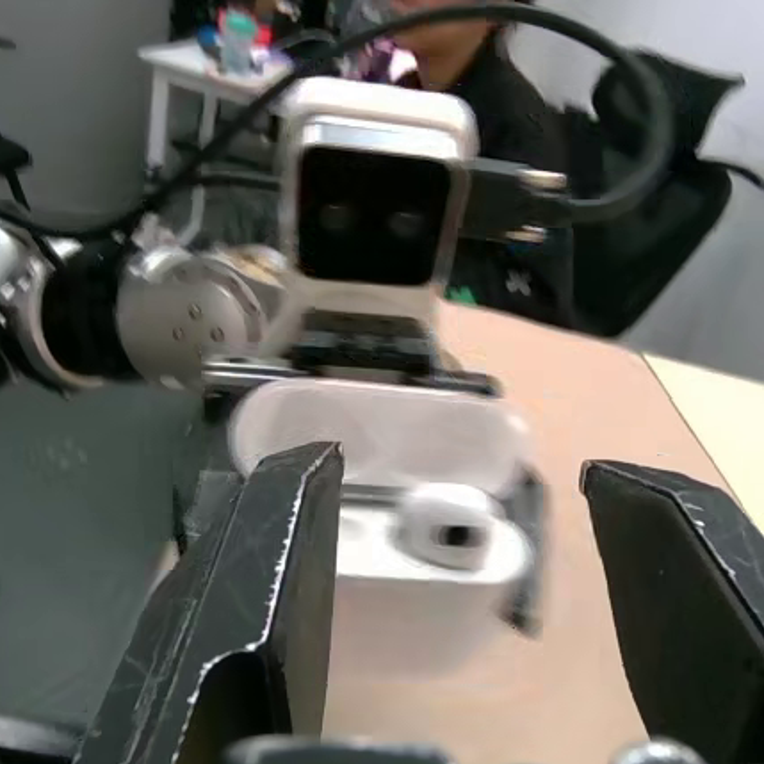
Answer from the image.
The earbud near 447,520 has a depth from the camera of 12 cm.
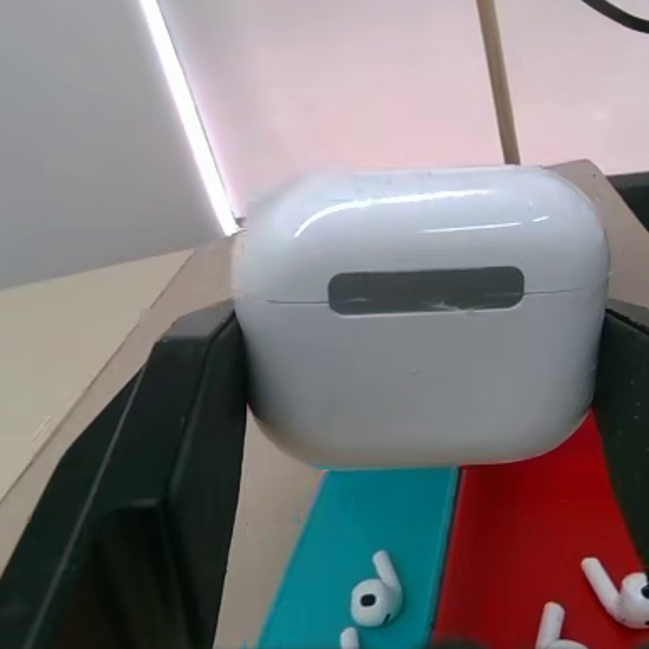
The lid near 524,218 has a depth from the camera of 8 cm.
